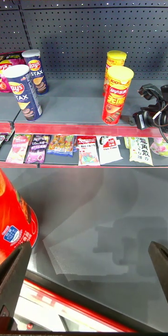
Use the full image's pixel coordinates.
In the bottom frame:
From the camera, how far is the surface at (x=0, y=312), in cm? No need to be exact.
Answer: ~7 cm
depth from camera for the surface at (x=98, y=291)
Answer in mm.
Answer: ~139 mm
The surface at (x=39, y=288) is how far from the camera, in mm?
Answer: ~138 mm
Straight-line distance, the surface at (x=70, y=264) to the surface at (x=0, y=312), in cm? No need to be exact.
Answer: ~8 cm
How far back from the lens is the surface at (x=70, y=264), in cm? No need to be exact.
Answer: ~14 cm
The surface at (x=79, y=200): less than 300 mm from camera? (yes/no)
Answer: yes
